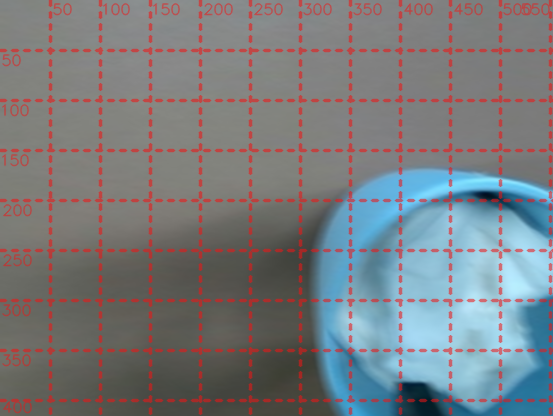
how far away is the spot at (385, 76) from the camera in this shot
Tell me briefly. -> 26.3 centimetres from the camera.
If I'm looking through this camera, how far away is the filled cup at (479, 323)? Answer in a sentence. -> I'd estimate 21.0 centimetres.
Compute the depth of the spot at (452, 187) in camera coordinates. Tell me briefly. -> Roughly 18.3 centimetres from the viewpoint.
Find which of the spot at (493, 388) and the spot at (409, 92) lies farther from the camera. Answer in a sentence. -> That would be the spot at (409, 92).
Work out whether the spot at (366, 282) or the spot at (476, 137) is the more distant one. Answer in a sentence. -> My answer is the spot at (476, 137).
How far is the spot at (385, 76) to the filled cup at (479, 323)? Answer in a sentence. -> That's roughly 10.1 centimetres.
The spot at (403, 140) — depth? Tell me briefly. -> Close to 26.7 centimetres.
